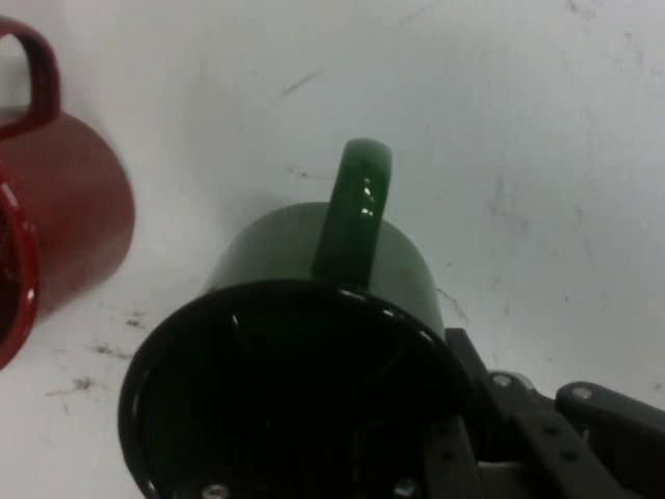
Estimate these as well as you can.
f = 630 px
I'd like the distance from the camera to pixel <532, 70>.
Answer: ~26 cm
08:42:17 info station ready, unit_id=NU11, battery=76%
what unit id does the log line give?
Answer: NU11
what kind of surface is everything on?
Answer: it's a plain white surface with some dark scuffs and marks on it.
Distance of pixel <586, 202> from camera < 60 cm? (Y/N)
Answer: Y
How far does the red mug at <52, 230> sit from pixel <521, 38>?
Answer: ~19 cm
Are the camera and the red mug at <52, 230> less than 30 cm apart? (Y/N)
Answer: Y
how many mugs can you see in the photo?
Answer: two mugs
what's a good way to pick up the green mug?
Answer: grip it by the handle or the rim, and keep it steady so it doesn't knock into anything.
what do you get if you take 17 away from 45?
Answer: 28
